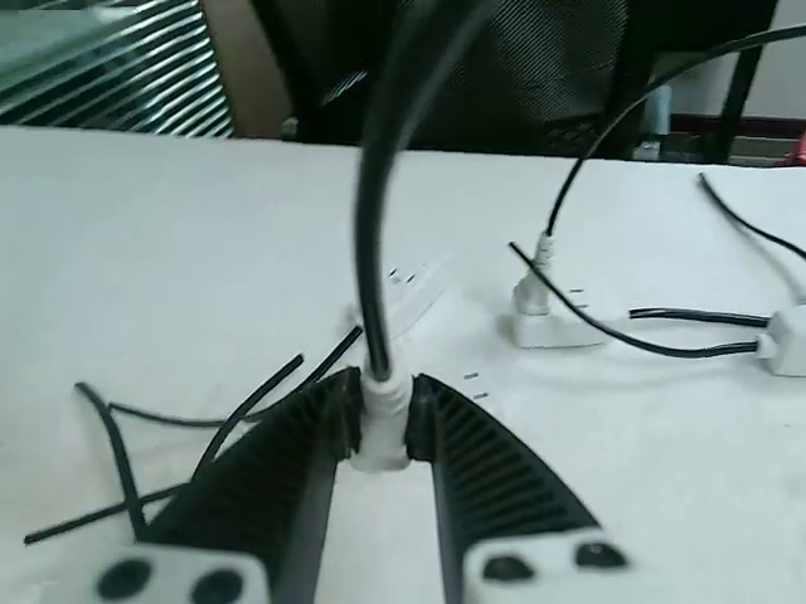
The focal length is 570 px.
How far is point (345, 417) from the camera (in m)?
0.120
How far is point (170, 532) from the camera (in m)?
0.081
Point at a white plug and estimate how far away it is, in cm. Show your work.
Pixel: (782, 345)
Endpoints: (781, 311), (781, 375)
Apparent size = 375 − 311 = 64 px
Physical size ≈ 3.0 cm
Distance = focal length × physical size / apparent size = 570 × 3.0 / 64 = 26.7 cm
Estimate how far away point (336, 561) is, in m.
0.212
